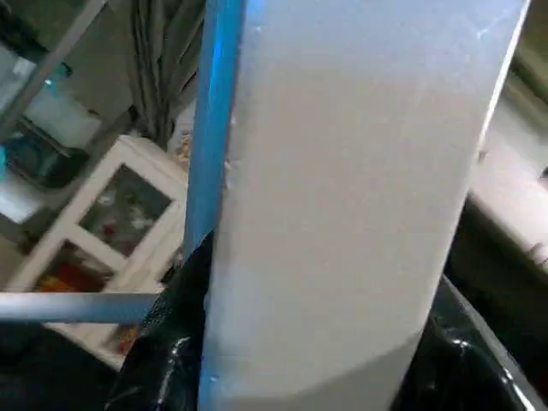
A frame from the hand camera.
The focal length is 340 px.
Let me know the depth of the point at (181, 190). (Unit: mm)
approximately 1237 mm

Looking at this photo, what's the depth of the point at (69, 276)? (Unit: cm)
approximately 128.5 cm

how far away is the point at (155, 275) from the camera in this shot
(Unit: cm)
approximately 129.9 cm

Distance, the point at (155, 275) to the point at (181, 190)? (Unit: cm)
approximately 34.8 cm

